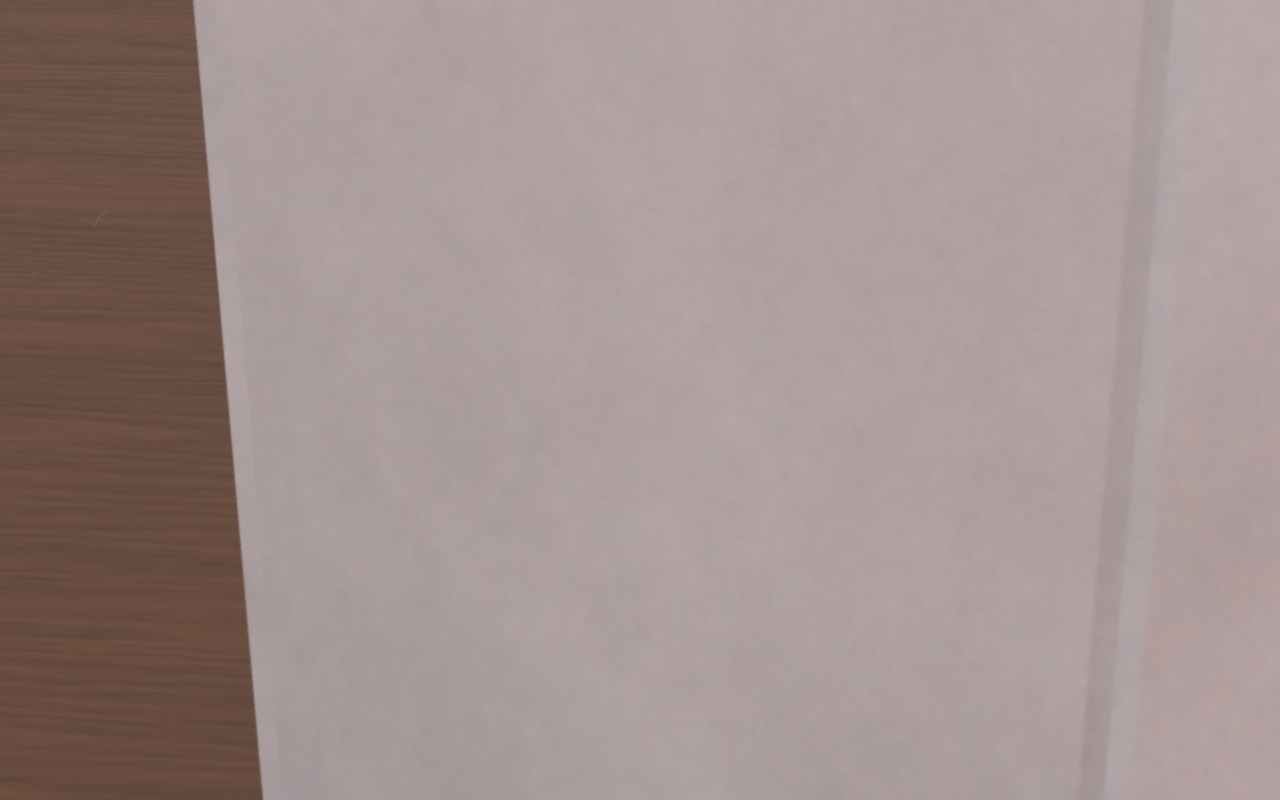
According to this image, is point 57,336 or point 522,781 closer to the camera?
point 522,781

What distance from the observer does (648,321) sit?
325 mm

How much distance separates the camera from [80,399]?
23.15 inches

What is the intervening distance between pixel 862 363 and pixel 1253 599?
52mm

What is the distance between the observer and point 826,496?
0.312 metres

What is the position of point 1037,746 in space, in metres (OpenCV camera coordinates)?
(0.044, 0.039, 0.300)

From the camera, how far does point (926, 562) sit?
0.303 m

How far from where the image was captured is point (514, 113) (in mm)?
331

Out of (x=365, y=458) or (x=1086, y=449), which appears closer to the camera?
(x=1086, y=449)

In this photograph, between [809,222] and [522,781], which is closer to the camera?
[809,222]

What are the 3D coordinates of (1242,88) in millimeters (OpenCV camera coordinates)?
(60, -31, 267)

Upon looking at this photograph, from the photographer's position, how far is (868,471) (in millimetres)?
305

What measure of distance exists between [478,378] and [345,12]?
5.1 cm

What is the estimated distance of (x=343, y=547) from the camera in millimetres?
394

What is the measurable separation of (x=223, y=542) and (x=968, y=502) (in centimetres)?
26.6

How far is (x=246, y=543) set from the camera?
16.79 inches

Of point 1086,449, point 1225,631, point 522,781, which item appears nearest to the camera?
point 1086,449

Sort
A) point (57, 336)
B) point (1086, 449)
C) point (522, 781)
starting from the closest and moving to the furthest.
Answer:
point (1086, 449)
point (522, 781)
point (57, 336)

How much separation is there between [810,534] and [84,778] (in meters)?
0.192

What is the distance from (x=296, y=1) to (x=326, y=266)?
0.124 feet

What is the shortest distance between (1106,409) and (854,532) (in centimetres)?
4.4

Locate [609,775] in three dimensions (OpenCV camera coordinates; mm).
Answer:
(-4, 51, 363)

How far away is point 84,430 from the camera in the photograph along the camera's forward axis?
1.887ft
